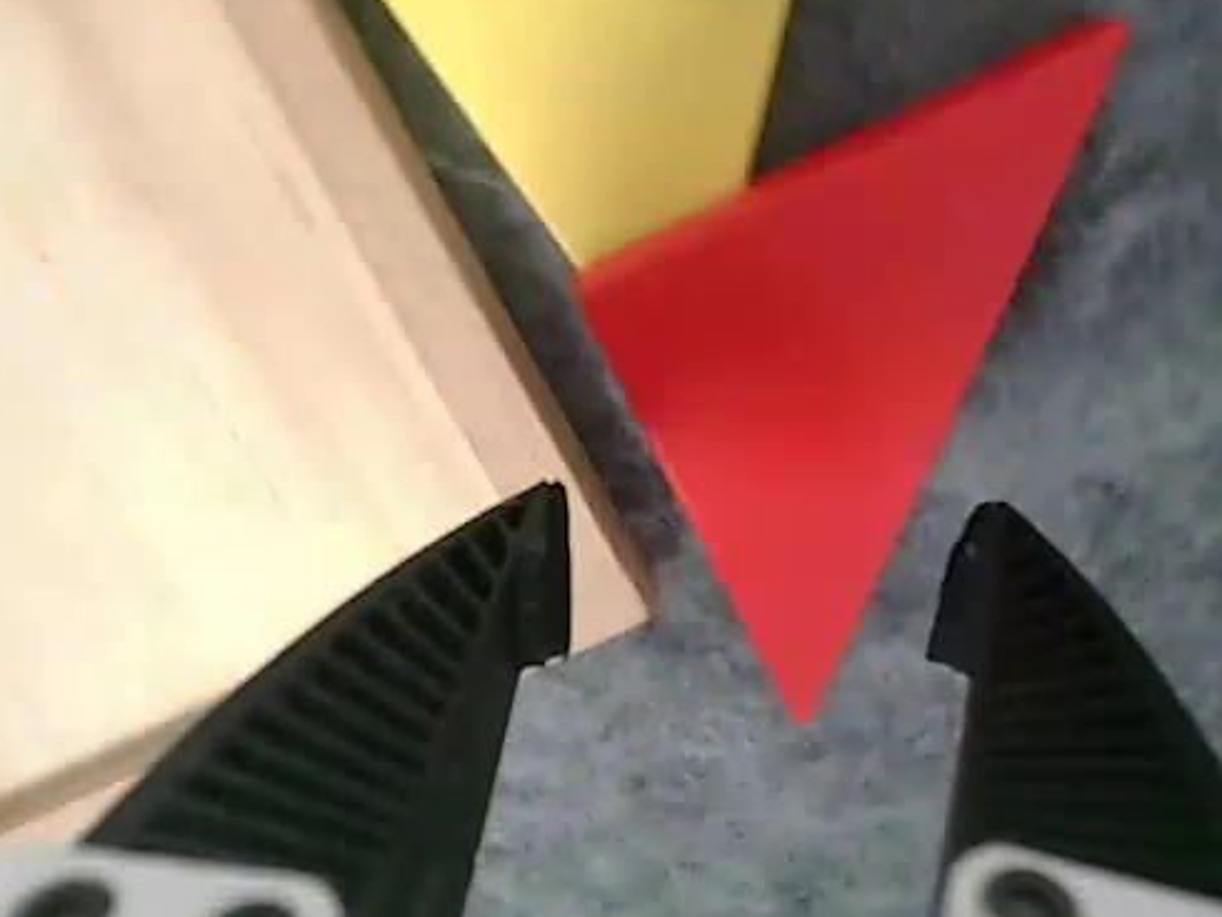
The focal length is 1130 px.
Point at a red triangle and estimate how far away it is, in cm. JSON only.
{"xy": [793, 336], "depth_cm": 13.4}
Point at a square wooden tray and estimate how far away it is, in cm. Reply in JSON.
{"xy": [178, 361], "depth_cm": 15.4}
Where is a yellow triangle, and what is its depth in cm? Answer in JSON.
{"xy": [601, 43], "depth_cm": 13.2}
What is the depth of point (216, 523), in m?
0.161
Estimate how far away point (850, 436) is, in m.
0.138
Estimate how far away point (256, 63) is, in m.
0.137
